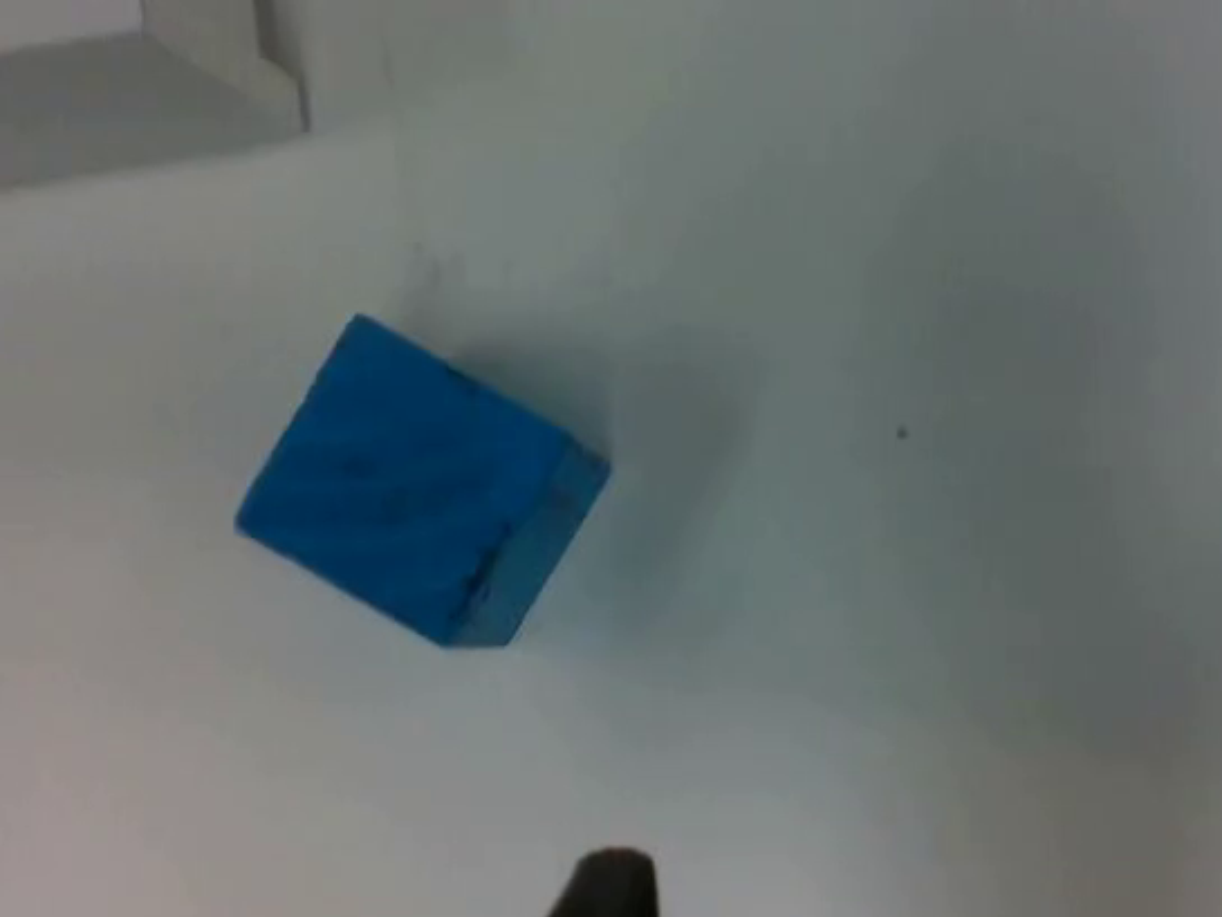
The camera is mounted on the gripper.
Could a parallel gripper set to 5 inches close around the blue block at pixel (415,512)? (yes/no)
Yes.
Depth reading at the blue block at pixel (415,512) in inches? No need to be exact.
10 inches.
